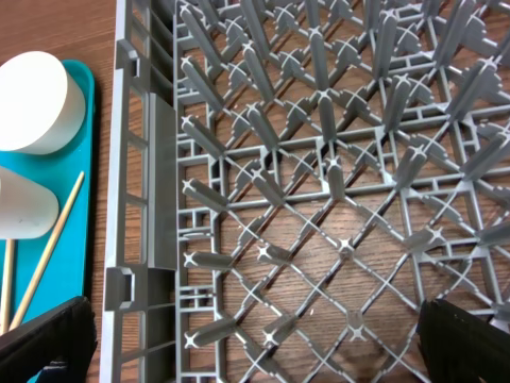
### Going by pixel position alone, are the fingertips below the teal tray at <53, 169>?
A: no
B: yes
B

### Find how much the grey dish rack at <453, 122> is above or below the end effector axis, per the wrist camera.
up by 0.2 centimeters

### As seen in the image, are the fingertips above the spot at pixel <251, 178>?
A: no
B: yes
A

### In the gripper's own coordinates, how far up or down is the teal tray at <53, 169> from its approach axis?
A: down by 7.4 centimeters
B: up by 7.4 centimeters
A

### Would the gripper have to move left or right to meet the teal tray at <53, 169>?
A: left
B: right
A

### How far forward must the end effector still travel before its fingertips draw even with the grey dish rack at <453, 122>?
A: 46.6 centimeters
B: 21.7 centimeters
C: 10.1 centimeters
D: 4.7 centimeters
B

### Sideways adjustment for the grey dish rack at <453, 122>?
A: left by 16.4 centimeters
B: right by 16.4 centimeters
B

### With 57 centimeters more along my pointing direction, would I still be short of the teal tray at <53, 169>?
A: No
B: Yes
A

